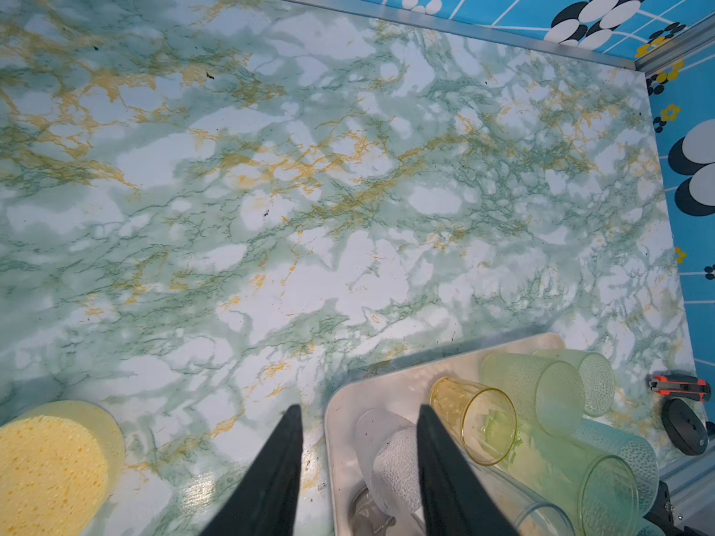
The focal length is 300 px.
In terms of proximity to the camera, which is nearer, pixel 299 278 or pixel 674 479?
pixel 299 278

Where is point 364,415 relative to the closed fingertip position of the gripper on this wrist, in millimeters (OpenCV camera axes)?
(9, 113, 263)

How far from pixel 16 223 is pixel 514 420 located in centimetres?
52.3

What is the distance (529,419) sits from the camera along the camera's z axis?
33.7cm

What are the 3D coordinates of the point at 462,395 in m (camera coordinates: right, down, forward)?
(0.116, 0.129, 0.338)

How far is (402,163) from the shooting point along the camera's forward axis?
1.314 feet

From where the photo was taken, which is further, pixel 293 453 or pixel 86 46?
pixel 86 46

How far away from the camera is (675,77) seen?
596mm

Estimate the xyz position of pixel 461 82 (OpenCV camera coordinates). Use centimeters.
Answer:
(15.8, -26.4, 44.0)

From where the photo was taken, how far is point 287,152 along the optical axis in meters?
0.350

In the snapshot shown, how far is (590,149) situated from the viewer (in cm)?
52.9

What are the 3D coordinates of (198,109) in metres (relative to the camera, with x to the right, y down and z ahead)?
(-0.174, -0.164, 0.319)

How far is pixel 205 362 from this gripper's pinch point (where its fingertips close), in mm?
271

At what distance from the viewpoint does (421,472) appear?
0.091m

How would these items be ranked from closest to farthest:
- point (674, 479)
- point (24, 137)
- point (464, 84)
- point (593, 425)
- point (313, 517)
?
point (24, 137) < point (313, 517) < point (593, 425) < point (464, 84) < point (674, 479)

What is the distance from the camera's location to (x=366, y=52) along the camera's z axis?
0.389 meters

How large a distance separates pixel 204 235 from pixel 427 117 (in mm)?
327

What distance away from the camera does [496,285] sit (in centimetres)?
44.4

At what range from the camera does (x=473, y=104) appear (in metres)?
0.445

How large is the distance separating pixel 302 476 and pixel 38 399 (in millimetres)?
254

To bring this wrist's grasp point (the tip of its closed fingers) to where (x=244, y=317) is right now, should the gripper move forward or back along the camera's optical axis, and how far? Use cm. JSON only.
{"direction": "forward", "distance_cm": 23.1}

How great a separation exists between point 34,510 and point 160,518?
0.312ft

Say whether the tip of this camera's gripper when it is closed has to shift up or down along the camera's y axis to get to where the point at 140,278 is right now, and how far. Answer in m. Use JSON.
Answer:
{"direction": "up", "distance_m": 0.037}

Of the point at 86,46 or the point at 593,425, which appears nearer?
the point at 86,46

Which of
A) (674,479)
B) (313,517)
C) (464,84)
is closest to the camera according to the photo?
(313,517)

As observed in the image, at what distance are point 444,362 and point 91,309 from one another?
1.287ft

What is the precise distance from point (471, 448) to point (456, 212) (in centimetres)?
27.1
